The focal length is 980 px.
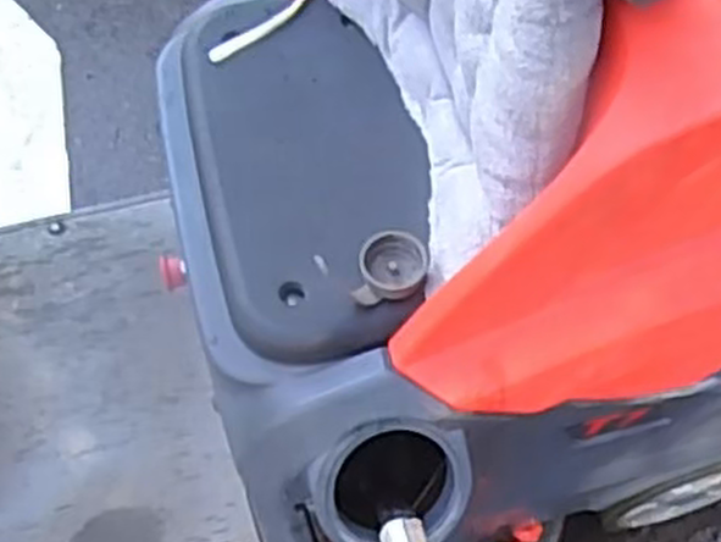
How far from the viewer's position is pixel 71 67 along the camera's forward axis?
190.6cm

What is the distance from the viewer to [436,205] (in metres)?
0.860

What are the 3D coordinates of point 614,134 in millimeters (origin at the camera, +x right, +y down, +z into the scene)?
(170, -91, 635)

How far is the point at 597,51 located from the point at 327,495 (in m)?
0.428

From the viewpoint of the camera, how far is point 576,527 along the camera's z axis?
143.6cm

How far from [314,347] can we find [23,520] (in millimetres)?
525

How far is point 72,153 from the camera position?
1821 millimetres

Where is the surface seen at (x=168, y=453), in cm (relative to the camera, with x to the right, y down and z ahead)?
(-22.0, 21.0, 119.4)

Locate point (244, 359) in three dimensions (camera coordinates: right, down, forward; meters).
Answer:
(-0.095, 0.073, 0.841)

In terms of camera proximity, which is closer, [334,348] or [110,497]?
[334,348]

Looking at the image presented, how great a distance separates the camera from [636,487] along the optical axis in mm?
1214

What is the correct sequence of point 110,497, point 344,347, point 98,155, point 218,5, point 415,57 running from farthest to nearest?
1. point 98,155
2. point 110,497
3. point 218,5
4. point 415,57
5. point 344,347

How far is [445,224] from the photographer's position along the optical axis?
0.840 m

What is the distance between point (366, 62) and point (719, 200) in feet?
1.300

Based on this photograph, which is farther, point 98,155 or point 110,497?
point 98,155

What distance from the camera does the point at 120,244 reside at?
1.329 meters

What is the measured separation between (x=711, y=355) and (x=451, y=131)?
0.323 meters

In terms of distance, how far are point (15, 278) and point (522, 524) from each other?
0.721 metres

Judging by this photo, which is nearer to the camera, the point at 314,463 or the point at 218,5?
the point at 314,463

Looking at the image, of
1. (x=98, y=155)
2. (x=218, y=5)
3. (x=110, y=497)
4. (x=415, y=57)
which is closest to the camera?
(x=415, y=57)

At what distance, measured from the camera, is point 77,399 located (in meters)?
1.233

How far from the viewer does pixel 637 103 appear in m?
0.629

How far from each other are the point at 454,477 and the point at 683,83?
0.402 metres
